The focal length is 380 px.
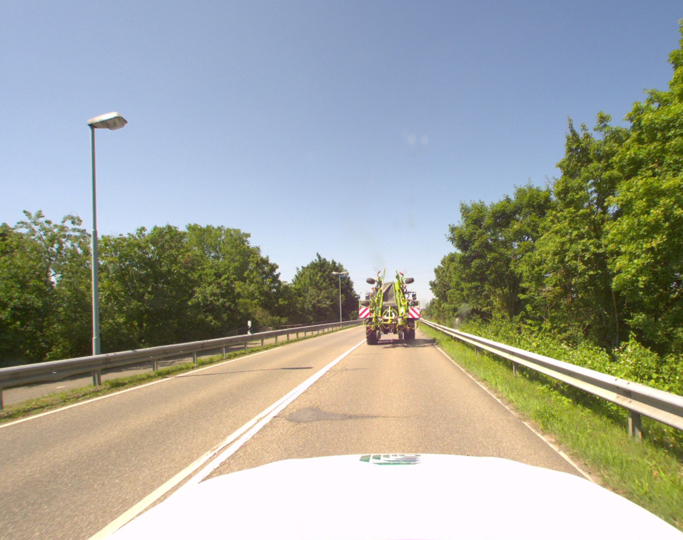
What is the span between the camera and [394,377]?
27.9 ft

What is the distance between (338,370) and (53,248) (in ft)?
39.9

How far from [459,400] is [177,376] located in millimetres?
7259

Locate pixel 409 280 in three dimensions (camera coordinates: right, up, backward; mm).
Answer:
(2998, -471, -15999)

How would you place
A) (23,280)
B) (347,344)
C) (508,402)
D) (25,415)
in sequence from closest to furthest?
(508,402) → (25,415) → (23,280) → (347,344)

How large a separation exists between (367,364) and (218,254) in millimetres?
54807

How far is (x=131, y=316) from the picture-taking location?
57.8 feet

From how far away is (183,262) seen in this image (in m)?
19.4

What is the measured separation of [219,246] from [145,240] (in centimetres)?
4278

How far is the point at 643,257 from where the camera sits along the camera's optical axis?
760 centimetres

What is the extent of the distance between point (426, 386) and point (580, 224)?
8.33m

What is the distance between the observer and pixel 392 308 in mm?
17567

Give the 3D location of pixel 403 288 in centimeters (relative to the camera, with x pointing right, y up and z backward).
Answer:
(299, -90, -1755)

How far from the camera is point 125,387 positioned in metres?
8.47

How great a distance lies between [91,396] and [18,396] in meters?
4.09

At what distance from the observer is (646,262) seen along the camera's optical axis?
25.1 feet

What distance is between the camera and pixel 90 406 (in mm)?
6758

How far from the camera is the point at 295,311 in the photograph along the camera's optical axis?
4989 cm

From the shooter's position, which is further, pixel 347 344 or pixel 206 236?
pixel 206 236

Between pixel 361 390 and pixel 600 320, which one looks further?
pixel 600 320

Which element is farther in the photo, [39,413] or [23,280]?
[23,280]

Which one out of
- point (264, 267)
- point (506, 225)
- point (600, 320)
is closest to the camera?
point (600, 320)

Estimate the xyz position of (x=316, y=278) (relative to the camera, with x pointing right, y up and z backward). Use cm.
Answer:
(-378, -158, -6445)
